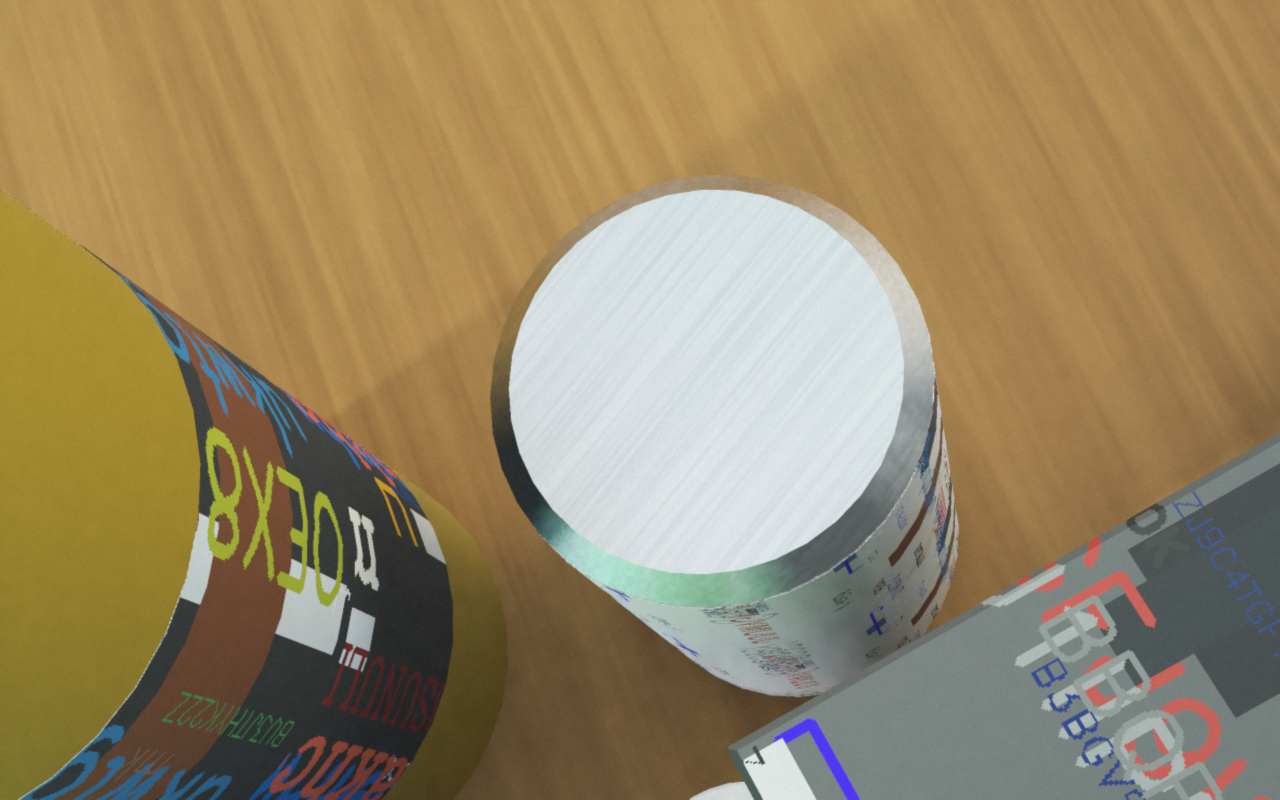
Quick one: depth of the spot at (648, 315)? Answer in a sentence.

Looking through the camera, the spot at (648, 315) is about 27.2 cm away.

Next: the spot at (367, 736) or the spot at (279, 534), which is closer to the camera? Answer in a sentence.

Depth-wise, of the spot at (367, 736) and the spot at (279, 534), the nearer is the spot at (279, 534).

What depth would a depth sensor at the camera report for the can at pixel (734, 429)? Answer in a sentence.

From where the picture was taken, the can at pixel (734, 429) is about 26.5 cm away.

What's the 3D distance the spot at (483, 750) to the spot at (648, 315)? Answer in a sentence.

The real-world distance between the spot at (483, 750) and the spot at (648, 315) is approximately 14.4 cm.

